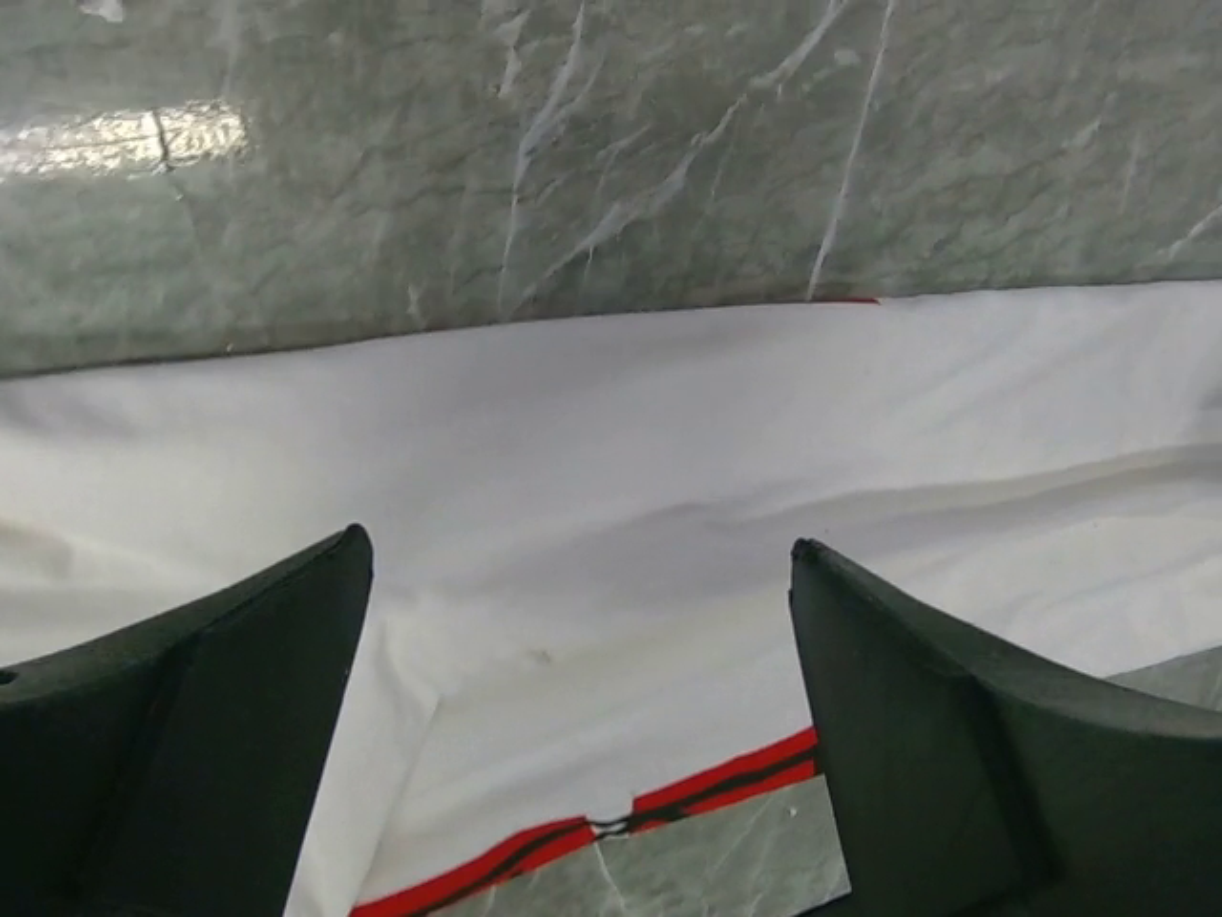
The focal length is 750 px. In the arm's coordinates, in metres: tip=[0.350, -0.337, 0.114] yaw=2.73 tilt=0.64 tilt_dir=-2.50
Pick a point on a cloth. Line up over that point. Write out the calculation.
Cloth: at (631, 497)
Spot straight below the gripper: (486, 423)
Error right in the picture: about 0.049 m
Error up in the picture: about -0.031 m
Picture right, in the arm's axes = (cos(yaw), sin(yaw)) = (cos(2.73), sin(2.73)) = (-0.916, 0.400)
Picture up, in the arm's axes = (-sin(yaw), cos(yaw)) = (-0.400, -0.916)
Move = error right * picture right + error up * picture up = 0.049 * (-0.916, 0.400) + (-0.031) * (-0.400, -0.916) = (-0.032, 0.048) m
Goal = tip + move = (0.350, -0.337) + (-0.032, 0.048) = (0.318, -0.289) m
Distance to move = sqrt((-0.032)^2 + 0.048^2) = 0.058 m
Already lined up (within 0.02 m)? 0.058 >= 0.02, so no
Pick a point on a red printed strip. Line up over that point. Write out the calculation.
Red printed strip: at (631, 822)
Spot straight below the gripper: (486, 423)
Error right in the picture: about 0.054 m
Error up in the picture: about -0.182 m
Picture right, in the arm's axes = (cos(yaw), sin(yaw)) = (cos(2.73), sin(2.73)) = (-0.916, 0.400)
Picture up, in the arm's axes = (-sin(yaw), cos(yaw)) = (-0.400, -0.916)
Move = error right * picture right + error up * picture up = 0.054 * (-0.916, 0.400) + (-0.182) * (-0.400, -0.916) = (0.023, 0.188) m
Goal = tip + move = (0.350, -0.337) + (0.023, 0.188) = (0.373, -0.149) m
Distance to move = sqrt(0.023^2 + 0.188^2) = 0.189 m
Already lined up (within 0.02 m)? 0.189 >= 0.02, so no
